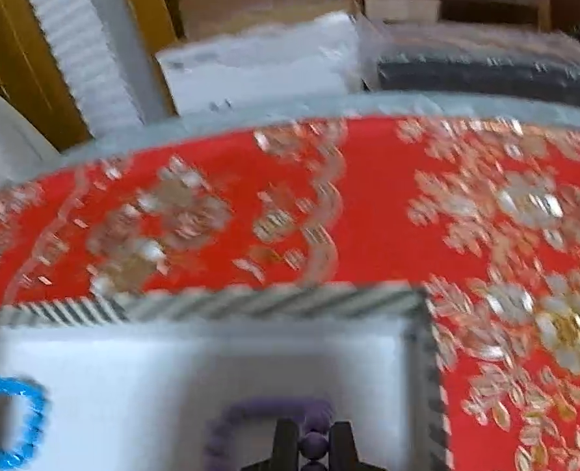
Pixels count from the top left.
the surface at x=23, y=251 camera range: 327 mm.
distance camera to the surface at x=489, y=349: 163 mm.
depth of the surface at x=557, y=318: 167 mm.
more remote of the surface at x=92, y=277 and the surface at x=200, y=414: The surface at x=92, y=277.
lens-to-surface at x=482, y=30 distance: 491 mm.
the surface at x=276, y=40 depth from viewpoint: 442 mm.
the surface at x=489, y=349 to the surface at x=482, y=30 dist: 530 mm.
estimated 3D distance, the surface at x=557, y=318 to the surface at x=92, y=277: 296 mm.
